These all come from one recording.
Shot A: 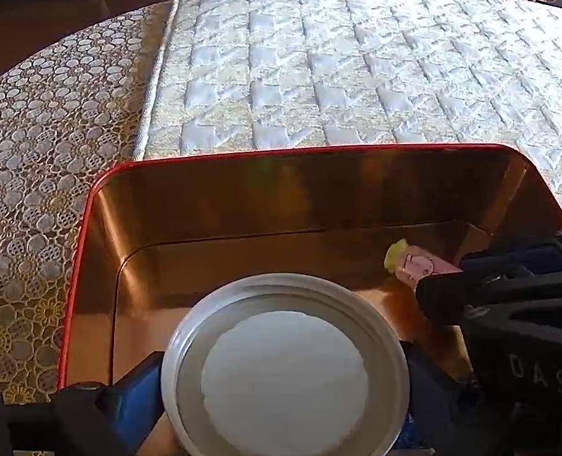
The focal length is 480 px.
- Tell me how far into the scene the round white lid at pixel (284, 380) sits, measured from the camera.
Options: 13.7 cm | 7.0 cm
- 13.7 cm
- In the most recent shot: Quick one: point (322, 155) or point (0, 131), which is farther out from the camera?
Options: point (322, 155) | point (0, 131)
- point (0, 131)
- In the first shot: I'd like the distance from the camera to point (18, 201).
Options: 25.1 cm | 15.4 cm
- 25.1 cm
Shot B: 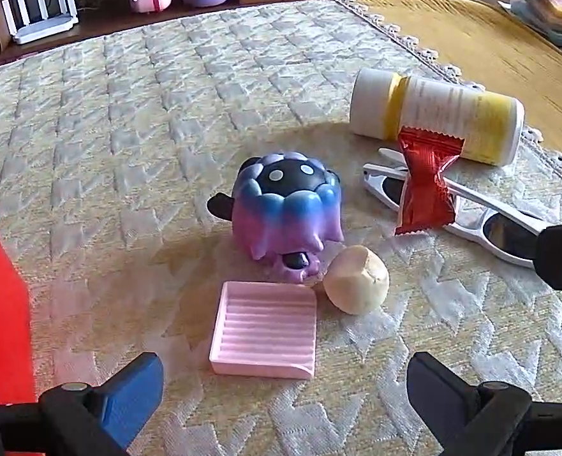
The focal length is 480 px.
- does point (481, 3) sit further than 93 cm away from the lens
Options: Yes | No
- No
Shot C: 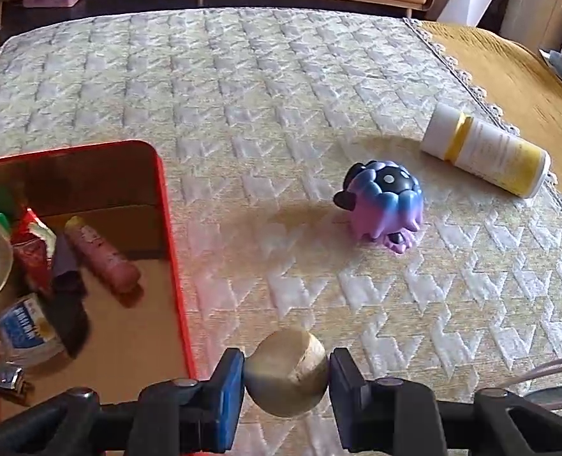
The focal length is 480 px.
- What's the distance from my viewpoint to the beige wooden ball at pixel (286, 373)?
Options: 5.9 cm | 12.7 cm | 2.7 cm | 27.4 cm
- 12.7 cm
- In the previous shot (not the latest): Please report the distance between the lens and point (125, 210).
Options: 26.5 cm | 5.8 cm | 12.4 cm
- 26.5 cm
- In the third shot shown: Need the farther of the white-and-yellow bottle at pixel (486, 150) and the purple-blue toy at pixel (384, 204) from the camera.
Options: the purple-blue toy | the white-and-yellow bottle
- the white-and-yellow bottle
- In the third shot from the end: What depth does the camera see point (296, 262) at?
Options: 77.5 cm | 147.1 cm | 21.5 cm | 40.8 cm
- 21.5 cm
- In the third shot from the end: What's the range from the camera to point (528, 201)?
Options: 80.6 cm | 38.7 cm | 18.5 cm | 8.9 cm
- 18.5 cm
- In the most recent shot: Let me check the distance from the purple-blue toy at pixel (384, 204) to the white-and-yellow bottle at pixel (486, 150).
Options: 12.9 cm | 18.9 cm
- 12.9 cm
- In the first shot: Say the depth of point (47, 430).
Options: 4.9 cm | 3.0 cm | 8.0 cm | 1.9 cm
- 8.0 cm
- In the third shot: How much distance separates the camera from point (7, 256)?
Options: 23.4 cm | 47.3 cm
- 23.4 cm
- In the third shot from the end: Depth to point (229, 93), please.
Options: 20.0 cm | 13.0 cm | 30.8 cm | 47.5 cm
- 30.8 cm
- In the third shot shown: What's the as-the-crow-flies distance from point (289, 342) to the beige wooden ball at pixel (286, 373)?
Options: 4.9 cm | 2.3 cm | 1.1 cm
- 1.1 cm
